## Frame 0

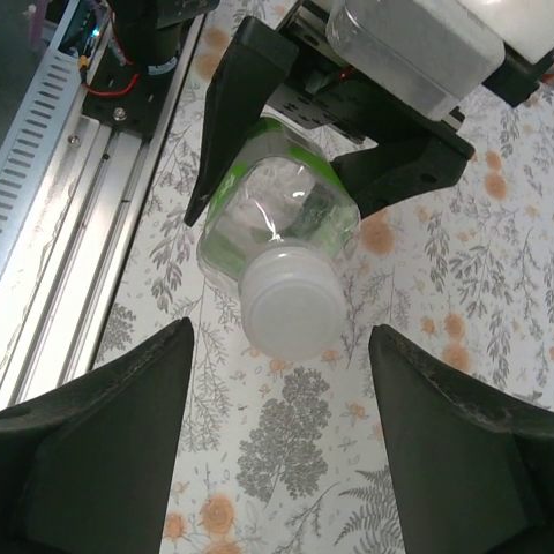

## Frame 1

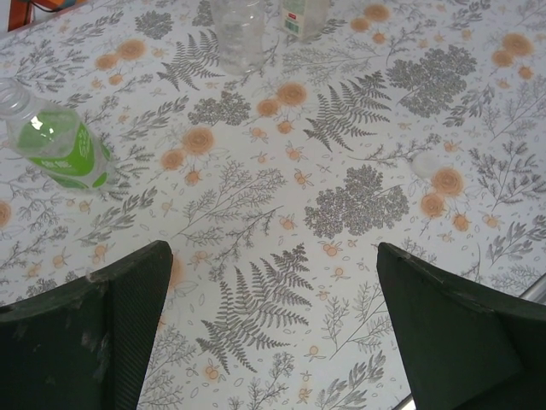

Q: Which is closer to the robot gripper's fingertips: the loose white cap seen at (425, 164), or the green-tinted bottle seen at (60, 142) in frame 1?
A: The green-tinted bottle.
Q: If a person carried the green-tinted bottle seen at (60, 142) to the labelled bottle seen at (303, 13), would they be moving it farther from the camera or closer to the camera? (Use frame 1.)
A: Farther.
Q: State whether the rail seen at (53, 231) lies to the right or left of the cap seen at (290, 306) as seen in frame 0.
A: Left.
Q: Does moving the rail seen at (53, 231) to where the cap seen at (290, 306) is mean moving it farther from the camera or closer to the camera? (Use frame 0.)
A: Closer.
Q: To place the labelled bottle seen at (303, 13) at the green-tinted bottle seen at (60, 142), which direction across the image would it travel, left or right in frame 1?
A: Left.
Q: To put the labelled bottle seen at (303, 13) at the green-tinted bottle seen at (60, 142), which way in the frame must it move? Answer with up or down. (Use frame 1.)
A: Down.
